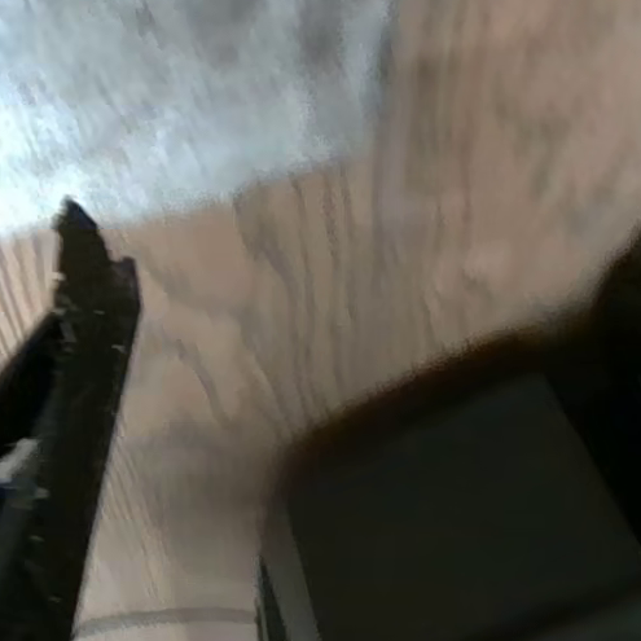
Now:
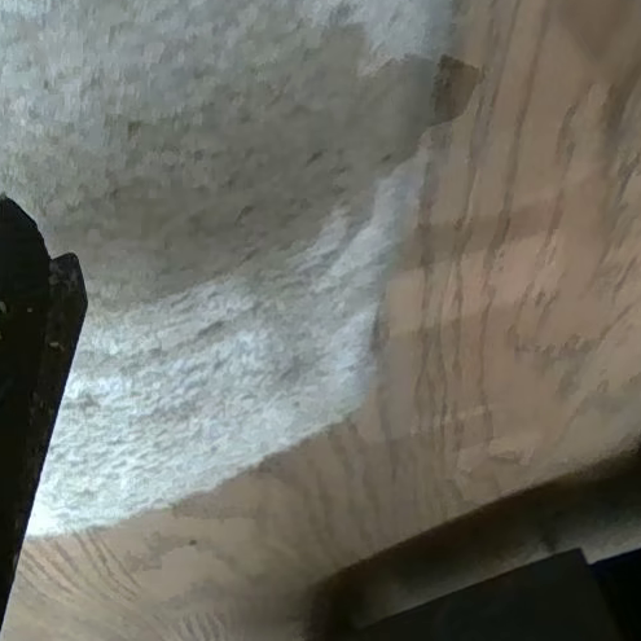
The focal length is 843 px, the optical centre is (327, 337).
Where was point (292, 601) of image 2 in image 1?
[259, 470]
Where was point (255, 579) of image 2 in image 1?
[231, 423]
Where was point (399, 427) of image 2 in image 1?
[387, 207]
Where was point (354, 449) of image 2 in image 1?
[343, 231]
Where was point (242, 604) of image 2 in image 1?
[213, 464]
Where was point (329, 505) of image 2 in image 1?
[311, 318]
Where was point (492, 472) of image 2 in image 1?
[464, 297]
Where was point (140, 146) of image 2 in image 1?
out of view
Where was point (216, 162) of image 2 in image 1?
out of view
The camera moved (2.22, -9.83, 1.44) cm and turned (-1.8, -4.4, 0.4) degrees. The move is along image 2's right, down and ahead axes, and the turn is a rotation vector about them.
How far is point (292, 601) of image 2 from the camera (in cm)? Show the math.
Same point in image 1: (259, 470)
Lens distortion: small
Without the rotation = (259, 470) rotated by (1.8, 4.4, -0.4) degrees = (325, 443)
Shift in y = 443 - 601 = -158 px
Pixels from centre = 443 - 337 = 106 px
Depth = (focal length × move down - pixels from centre × move ahead) / shift = (843 × (-9.83) - 106 × 1.44) / (-158) = (-8286.69 - 152.64) / (-158) = -8439.33 / (-158) = 53.4 cm
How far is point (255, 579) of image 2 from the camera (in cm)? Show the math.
Same point in image 1: (231, 423)
Lens distortion: small
Without the rotation = (231, 423) rotated by (1.8, 4.4, -0.4) degrees = (297, 396)
Shift in y = 396 - 579 = -183 px
Pixels from centre = 396 - 337 = 59 px
Depth = (focal length × move down - pixels from centre × move ahead) / shift = (843 × (-9.83) - 59 × 1.44) / (-183) = (-8286.69 - 84.96) / (-183) = -8371.65 / (-183) = 45.7 cm
